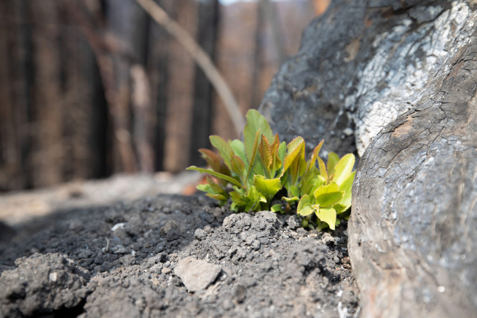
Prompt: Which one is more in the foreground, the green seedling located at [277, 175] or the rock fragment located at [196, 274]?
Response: Looks like the rock fragment.

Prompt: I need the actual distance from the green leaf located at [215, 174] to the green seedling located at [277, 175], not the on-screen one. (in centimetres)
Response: It comes to 6.1 cm.

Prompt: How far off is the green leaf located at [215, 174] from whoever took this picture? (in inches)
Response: It's 13.6 in away.

